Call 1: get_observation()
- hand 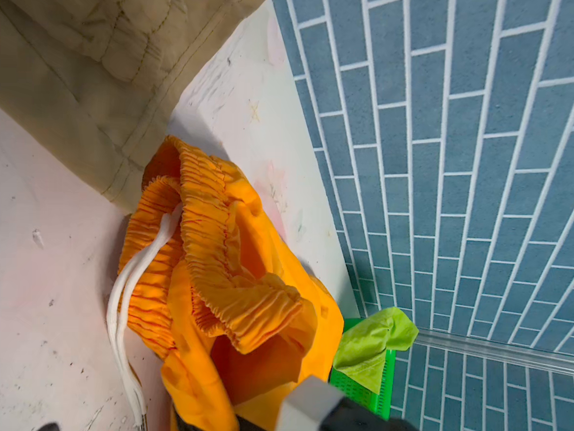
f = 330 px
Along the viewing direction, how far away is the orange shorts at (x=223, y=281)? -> It's about 176mm away.
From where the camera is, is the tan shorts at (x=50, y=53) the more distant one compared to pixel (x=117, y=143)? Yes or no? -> no
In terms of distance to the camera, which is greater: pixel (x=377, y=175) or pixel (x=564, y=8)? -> Pixel (x=377, y=175) sits farther back.
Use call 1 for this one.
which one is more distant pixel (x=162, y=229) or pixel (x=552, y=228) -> Pixel (x=552, y=228), by depth.
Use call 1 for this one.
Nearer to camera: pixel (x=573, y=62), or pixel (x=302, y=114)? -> Pixel (x=573, y=62) is nearer the lens.
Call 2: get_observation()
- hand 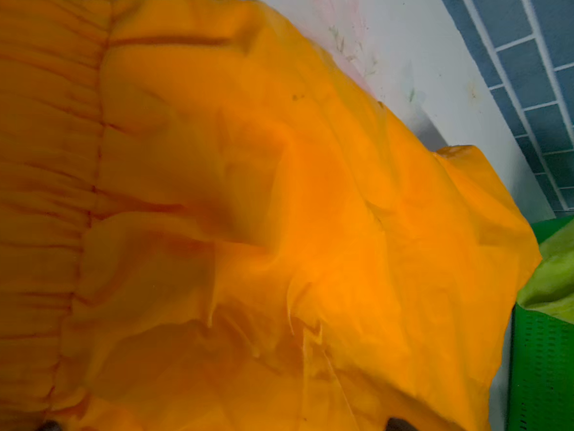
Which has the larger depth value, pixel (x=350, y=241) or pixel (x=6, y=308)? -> Pixel (x=350, y=241) is deeper.
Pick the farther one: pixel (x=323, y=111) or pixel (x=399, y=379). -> The farther one is pixel (x=399, y=379).
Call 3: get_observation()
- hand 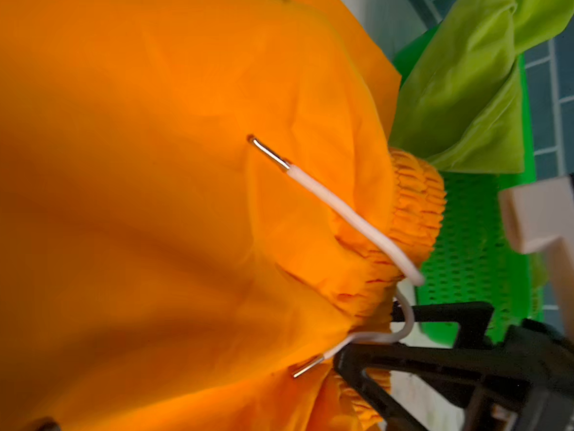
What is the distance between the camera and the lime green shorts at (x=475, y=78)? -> Maybe 294mm.
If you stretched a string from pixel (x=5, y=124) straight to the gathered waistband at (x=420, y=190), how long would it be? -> Best guess: 190mm.
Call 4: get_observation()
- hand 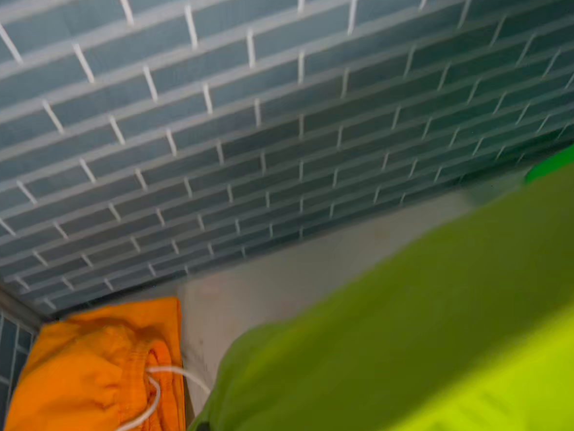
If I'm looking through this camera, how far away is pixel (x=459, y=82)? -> The depth is 587mm.
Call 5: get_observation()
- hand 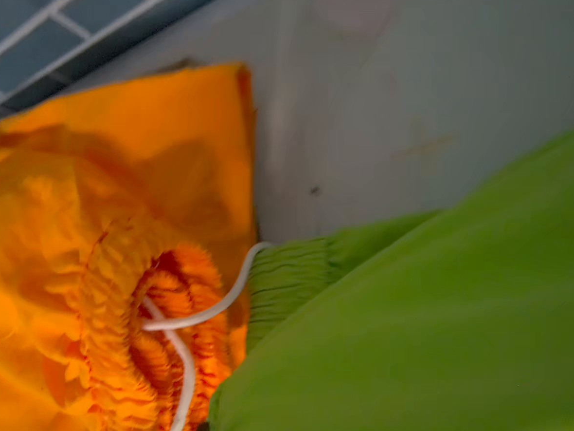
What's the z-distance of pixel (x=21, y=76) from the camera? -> Depth: 260mm.
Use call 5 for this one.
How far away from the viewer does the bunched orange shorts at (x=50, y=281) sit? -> Around 150mm.
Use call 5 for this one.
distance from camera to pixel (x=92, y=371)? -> 140mm from the camera.
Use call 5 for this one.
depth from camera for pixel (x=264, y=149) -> About 222mm from the camera.
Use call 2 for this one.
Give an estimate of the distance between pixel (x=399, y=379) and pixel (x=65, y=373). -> Looks like 205mm.
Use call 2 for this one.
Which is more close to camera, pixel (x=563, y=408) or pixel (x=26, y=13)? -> Going with pixel (x=26, y=13).
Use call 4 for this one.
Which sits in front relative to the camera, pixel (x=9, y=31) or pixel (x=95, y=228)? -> I'd say pixel (x=9, y=31).
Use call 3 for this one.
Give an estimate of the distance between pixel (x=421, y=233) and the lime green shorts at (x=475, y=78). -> They're about 158mm apart.
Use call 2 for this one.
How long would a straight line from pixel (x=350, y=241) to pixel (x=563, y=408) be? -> About 477mm, straight-line.
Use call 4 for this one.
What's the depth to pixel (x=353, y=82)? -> I'd estimate 498mm.
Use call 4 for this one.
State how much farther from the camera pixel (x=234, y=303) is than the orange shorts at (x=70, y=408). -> My estimate is 186mm.
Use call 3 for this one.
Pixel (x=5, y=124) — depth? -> 82mm or so.
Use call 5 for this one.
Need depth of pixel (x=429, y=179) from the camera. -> I'd say 199mm.
